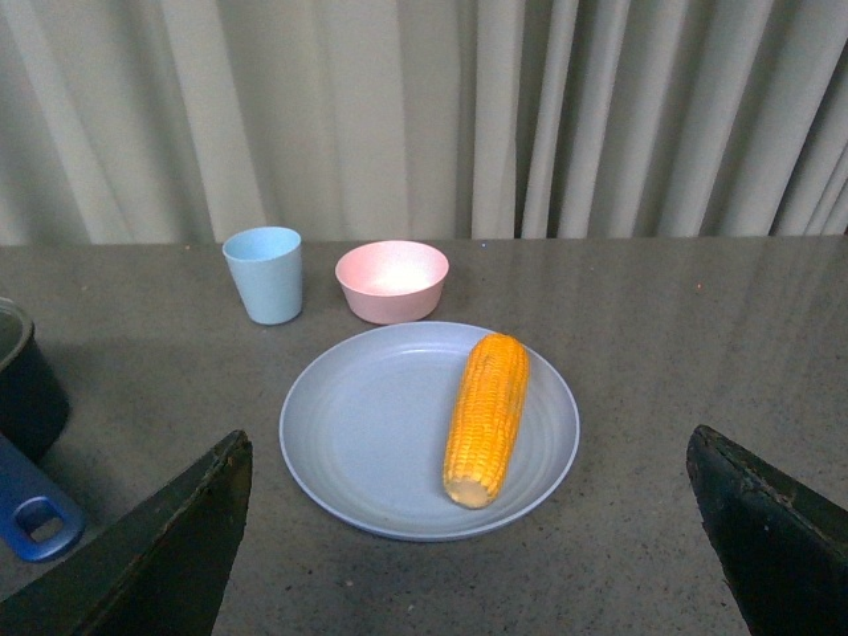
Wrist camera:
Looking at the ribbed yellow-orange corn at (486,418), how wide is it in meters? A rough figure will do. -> 0.05 meters
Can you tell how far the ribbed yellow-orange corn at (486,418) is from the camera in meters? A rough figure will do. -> 0.37 meters
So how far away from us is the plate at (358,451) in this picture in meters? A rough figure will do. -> 0.40 meters
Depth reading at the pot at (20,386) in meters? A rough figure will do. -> 0.38 meters
